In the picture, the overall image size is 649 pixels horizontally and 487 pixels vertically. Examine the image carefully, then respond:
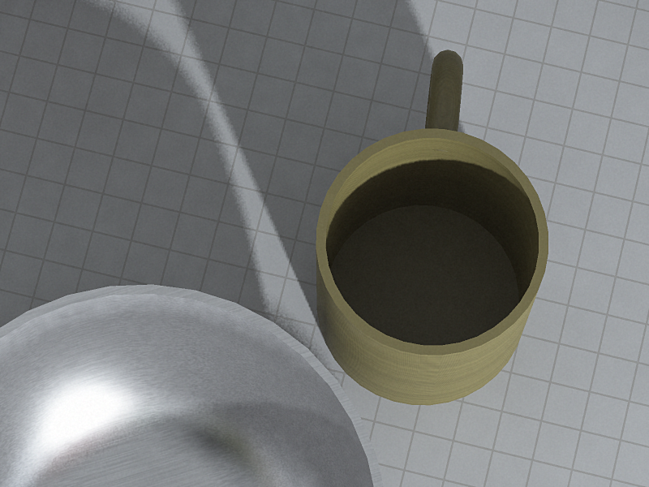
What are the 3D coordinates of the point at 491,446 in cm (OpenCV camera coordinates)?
(5.6, 6.8, 88.7)

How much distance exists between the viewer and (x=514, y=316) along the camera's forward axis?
80.5 centimetres

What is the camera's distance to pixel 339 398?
83.1 cm

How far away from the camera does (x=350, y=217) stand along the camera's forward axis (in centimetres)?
87.2

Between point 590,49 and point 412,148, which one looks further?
point 590,49

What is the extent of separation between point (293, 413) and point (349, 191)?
7.8 cm

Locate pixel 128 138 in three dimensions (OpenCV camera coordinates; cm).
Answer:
(-6.8, -3.6, 91.1)

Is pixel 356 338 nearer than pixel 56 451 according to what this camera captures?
Yes

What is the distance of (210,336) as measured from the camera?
857 mm

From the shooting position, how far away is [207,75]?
3.007ft

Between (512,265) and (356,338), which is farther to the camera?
(512,265)

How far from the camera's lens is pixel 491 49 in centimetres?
91.9

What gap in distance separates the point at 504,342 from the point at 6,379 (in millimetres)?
162

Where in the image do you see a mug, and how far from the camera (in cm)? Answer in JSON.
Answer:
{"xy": [428, 256], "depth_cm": 89.8}

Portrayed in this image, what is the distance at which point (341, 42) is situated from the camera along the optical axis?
0.919 m

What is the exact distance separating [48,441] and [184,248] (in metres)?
0.082

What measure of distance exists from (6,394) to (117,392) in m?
0.039

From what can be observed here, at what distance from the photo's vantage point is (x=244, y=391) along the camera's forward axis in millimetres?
869
